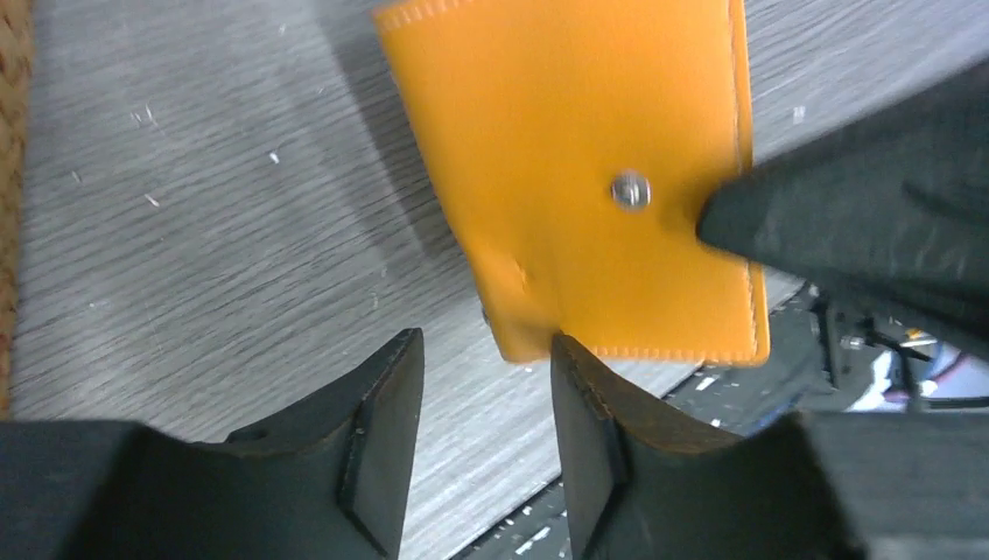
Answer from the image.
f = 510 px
side offset the orange card holder located at <579, 104>	right by 2.1 cm
axial distance tip to the orange card holder located at <579, 104>	1.6 cm
